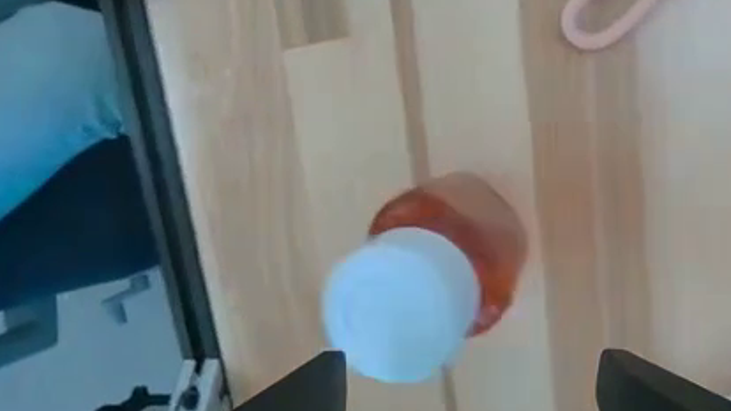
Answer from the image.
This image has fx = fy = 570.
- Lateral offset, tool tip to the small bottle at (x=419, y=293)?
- Left 1.0 cm
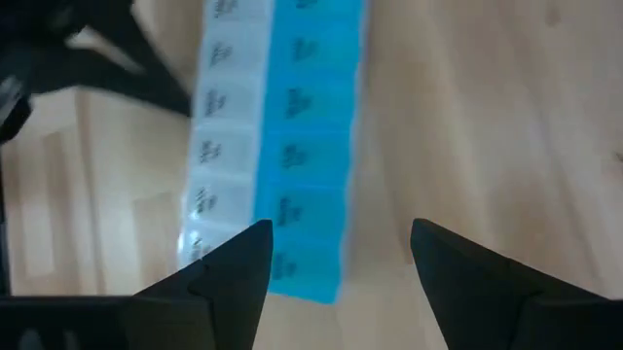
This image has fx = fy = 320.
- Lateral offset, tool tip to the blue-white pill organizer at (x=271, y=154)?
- Left 3.0 cm
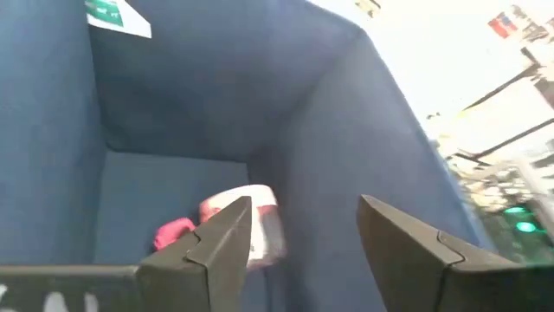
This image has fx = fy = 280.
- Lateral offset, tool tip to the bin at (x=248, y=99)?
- Left 4.5 cm
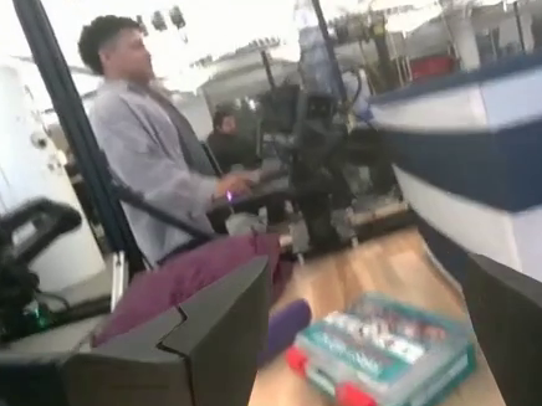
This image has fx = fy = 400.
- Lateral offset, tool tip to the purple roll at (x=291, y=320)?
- Left 5.8 cm
